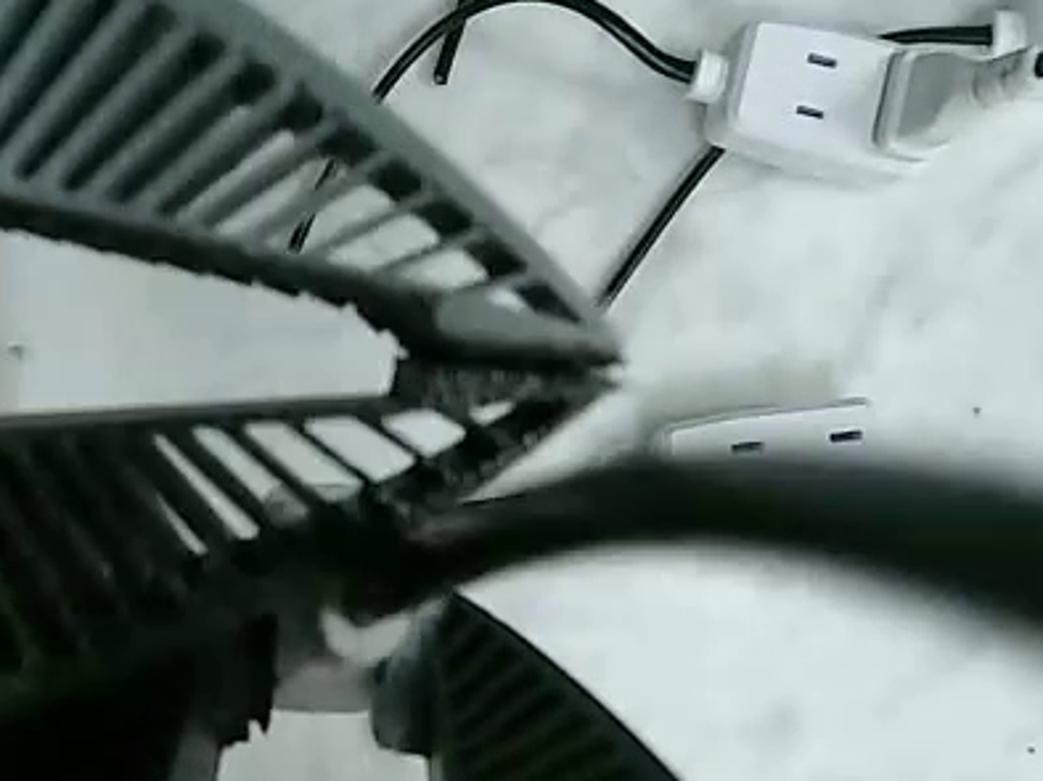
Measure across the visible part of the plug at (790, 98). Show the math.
True span ≈ 4.3 cm
Edges: (696, 84), (879, 113)
Span in pixels = √((879 - 696)² + (113 - 84)²) = 185 px
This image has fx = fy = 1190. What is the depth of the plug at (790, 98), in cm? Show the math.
Distance = focal length × true span / span in pixels = 1190 × 4.3 / 185 = 27.7 cm
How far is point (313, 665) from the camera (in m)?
0.128
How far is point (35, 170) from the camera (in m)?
0.084
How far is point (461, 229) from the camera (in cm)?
8.9
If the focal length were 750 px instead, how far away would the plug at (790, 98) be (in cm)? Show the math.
Distance = focal length × true span / span in pixels = 750 × 4.3 / 185 = 17.4 cm
